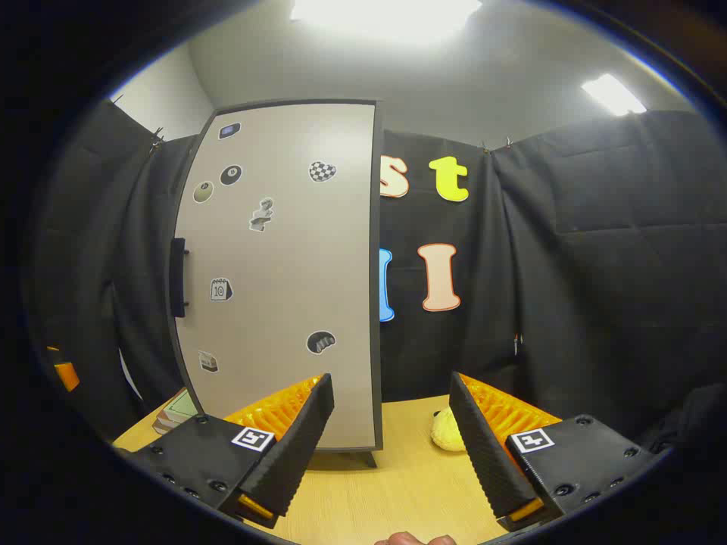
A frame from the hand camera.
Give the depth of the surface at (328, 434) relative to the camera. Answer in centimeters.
about 39.5 centimeters
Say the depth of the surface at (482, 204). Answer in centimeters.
about 97.7 centimeters
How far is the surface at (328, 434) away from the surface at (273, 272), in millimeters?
about 387 millimeters
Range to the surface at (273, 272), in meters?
about 0.376 meters
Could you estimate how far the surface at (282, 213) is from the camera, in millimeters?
about 377 millimeters
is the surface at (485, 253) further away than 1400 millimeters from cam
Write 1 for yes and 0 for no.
0
